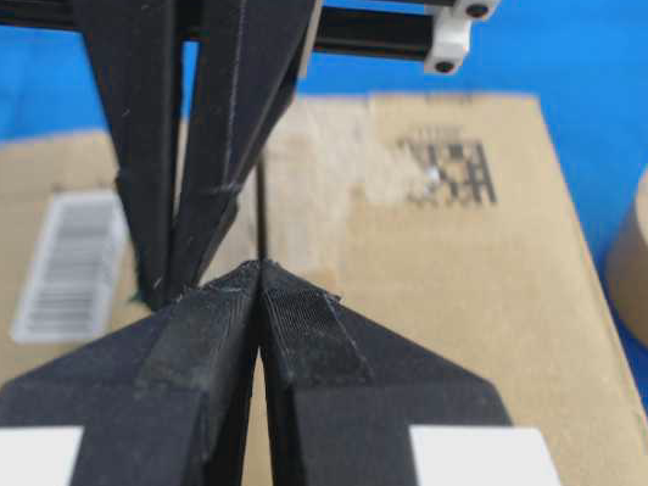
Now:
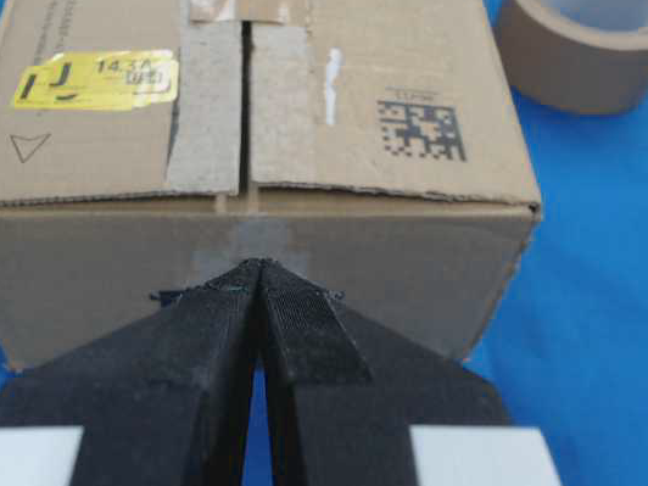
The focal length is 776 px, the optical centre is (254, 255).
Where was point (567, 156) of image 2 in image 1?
out of view
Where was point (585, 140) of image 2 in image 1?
out of view
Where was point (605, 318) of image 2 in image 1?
out of view
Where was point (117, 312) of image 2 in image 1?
out of view
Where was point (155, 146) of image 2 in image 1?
out of view
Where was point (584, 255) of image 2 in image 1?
out of view
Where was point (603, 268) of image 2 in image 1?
out of view
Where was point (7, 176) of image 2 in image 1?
out of view
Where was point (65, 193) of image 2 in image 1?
out of view
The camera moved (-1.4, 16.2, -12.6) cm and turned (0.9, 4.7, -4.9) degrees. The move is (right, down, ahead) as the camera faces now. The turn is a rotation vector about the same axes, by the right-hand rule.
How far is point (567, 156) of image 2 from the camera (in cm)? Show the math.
In image 1: out of view, so can't triangulate
Depth ≈ 43.4 cm
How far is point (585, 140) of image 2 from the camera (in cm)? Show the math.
In image 1: out of view, so can't triangulate
Depth ≈ 44.3 cm
